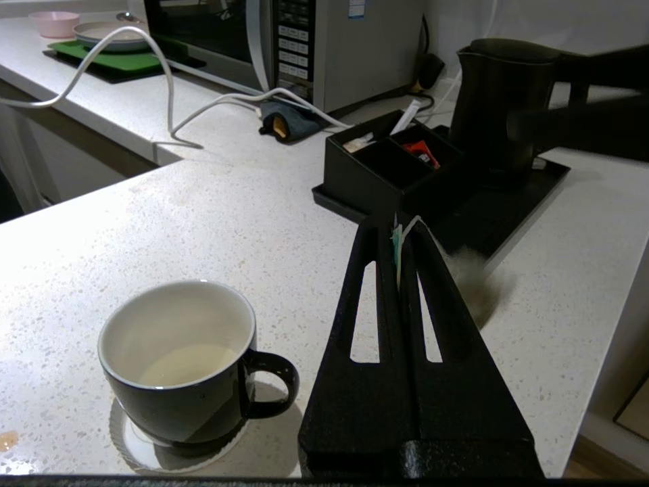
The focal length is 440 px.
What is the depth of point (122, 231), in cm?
49.3
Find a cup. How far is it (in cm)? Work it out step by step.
Pixel: (180, 356)
Edges: (151, 289), (235, 434)
Size in pixels = √((235 - 151)² + (434 - 289)²) = 168 px
Real size ≈ 11.1 cm
Distance = focal length · real size / size in pixels = 440 · 11.1 / 168 = 29.1 cm
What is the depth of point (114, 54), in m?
0.986
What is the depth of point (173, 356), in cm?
31.2
